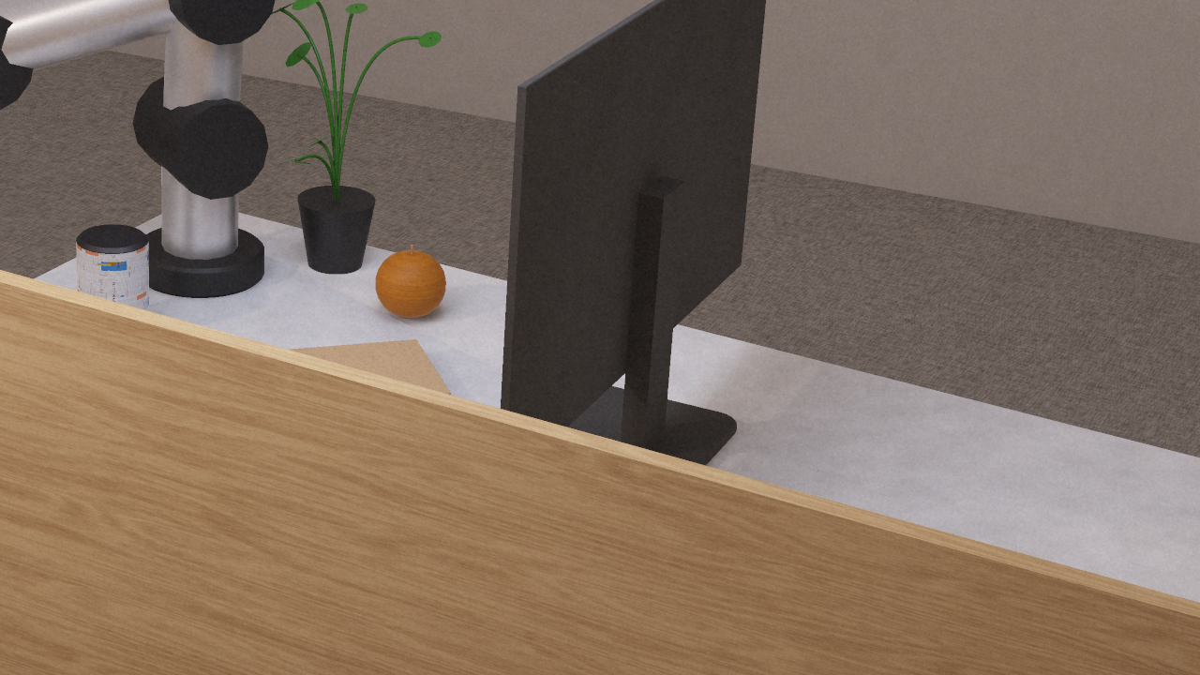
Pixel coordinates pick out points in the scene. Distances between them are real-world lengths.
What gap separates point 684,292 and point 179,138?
22.54 inches

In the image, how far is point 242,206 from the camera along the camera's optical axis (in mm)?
5266

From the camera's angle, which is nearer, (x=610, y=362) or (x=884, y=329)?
(x=610, y=362)

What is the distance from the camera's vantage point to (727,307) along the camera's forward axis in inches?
194.60

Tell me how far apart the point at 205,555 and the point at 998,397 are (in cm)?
281.7

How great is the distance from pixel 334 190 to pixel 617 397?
0.465m

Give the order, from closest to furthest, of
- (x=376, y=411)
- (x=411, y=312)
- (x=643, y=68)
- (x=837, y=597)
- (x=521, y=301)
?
(x=837, y=597) → (x=376, y=411) → (x=521, y=301) → (x=643, y=68) → (x=411, y=312)

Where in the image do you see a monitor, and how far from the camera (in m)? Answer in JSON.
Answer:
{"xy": [629, 218], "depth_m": 2.363}

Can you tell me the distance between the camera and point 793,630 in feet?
5.903

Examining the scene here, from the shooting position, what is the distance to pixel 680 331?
278.0 centimetres

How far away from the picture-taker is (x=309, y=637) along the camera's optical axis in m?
2.007

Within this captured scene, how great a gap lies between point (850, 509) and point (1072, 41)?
3.765 metres

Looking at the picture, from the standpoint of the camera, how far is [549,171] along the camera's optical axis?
2.154 metres

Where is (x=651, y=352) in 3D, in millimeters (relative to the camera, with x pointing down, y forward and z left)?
(15, 2424, -49)

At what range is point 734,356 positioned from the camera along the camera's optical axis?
272.8 centimetres

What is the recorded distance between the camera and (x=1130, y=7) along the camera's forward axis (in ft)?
17.364

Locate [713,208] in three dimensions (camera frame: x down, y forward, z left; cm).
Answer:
(-13.2, 259.0, -11.6)

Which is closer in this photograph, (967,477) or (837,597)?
(837,597)
